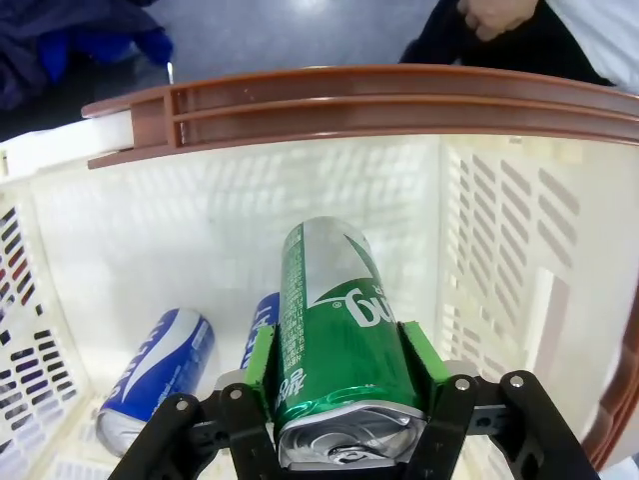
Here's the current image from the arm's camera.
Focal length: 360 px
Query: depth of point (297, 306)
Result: 14.7 cm
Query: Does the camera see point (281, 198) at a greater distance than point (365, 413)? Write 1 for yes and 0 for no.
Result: 1
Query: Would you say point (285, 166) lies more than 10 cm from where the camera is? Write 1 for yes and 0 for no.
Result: 1
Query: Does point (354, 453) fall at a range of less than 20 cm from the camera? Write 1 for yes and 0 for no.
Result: 1
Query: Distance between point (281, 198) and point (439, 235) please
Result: 12.6 cm
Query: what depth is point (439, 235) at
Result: 27.5 cm
